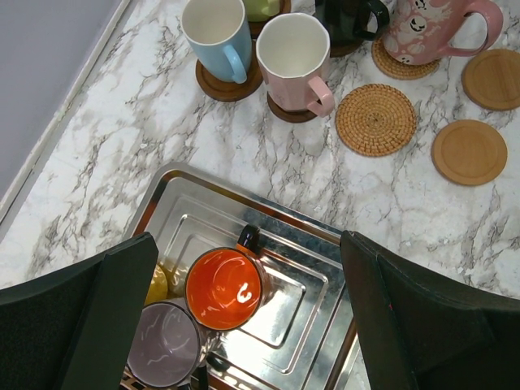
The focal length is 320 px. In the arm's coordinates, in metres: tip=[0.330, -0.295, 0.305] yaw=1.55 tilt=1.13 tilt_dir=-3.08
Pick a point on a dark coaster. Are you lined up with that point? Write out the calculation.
Dark coaster: at (293, 117)
Going straight down, the gripper lands at: (291, 265)
Error right in the picture ≈ 0.011 m
Error up in the picture ≈ 0.207 m
Picture right, in the arm's axes = (cos(yaw), sin(yaw)) = (cos(1.55), sin(1.55)) = (0.021, 1.000)
Picture up, in the arm's axes = (-sin(yaw), cos(yaw)) = (-1.000, 0.021)
Move = error right × picture right + error up × picture up = 0.011 × (0.021, 1.000) + 0.207 × (-1.000, 0.021) = (-0.207, 0.015) m
New position = tip + move = (0.330, -0.295) + (-0.207, 0.015) = (0.123, -0.280) m
Distance to move = √((-0.207)² + 0.015²) = 0.208 m
Lined up (within 0.02 m)? 0.208 ≥ 0.02, so no
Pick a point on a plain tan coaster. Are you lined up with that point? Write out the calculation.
Plain tan coaster: at (470, 149)
Going straight down, the gripper lands at: (291, 265)
Error right in the picture ≈ 0.238 m
Error up in the picture ≈ 0.143 m
Picture right, in the arm's axes = (cos(yaw), sin(yaw)) = (cos(1.55), sin(1.55)) = (0.021, 1.000)
Picture up, in the arm's axes = (-sin(yaw), cos(yaw)) = (-1.000, 0.021)
Move = error right × picture right + error up × picture up = 0.238 × (0.021, 1.000) + 0.143 × (-1.000, 0.021) = (-0.138, 0.241) m
New position = tip + move = (0.330, -0.295) + (-0.138, 0.241) = (0.192, -0.054) m
Distance to move = √((-0.138)² + 0.241²) = 0.278 m
Lined up (within 0.02 m)? 0.278 ≥ 0.02, so no
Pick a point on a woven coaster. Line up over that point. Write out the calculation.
Woven coaster: at (376, 122)
Going straight down, the gripper lands at: (291, 265)
Error right in the picture ≈ 0.124 m
Error up in the picture ≈ 0.192 m
Picture right, in the arm's axes = (cos(yaw), sin(yaw)) = (cos(1.55), sin(1.55)) = (0.021, 1.000)
Picture up, in the arm's axes = (-sin(yaw), cos(yaw)) = (-1.000, 0.021)
Move = error right × picture right + error up × picture up = 0.124 × (0.021, 1.000) + 0.192 × (-1.000, 0.021) = (-0.189, 0.128) m
New position = tip + move = (0.330, -0.295) + (-0.189, 0.128) = (0.141, -0.167) m
Distance to move = √((-0.189)² + 0.128²) = 0.228 m
Already lined up (within 0.02 m)? 0.228 ≥ 0.02, so no
